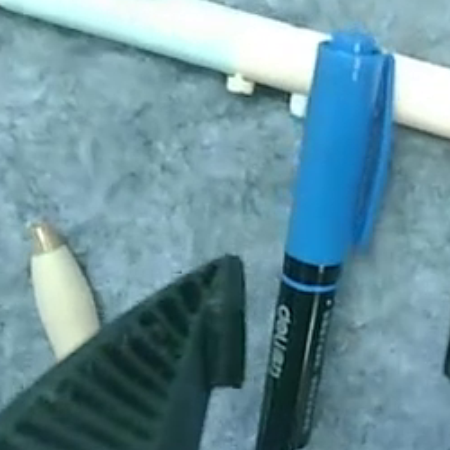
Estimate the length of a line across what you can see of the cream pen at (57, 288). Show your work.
True span ≈ 1.0 cm
Opposite edges: (35, 294), (87, 281)
Apparent span = sqrt((87 - 35)^2 + (294 - 281)^2) = 54 px
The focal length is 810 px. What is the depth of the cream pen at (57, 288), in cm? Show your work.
Depth = focal length * true span / apparent span = 810 * 1.0 / 54 = 15.0 cm
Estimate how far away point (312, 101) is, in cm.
14.0
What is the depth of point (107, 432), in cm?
9.0
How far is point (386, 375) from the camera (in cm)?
16.4
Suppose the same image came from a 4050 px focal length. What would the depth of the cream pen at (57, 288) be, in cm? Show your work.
Depth = focal length * true span / apparent span = 4050 * 1.0 / 54 = 75.0 cm
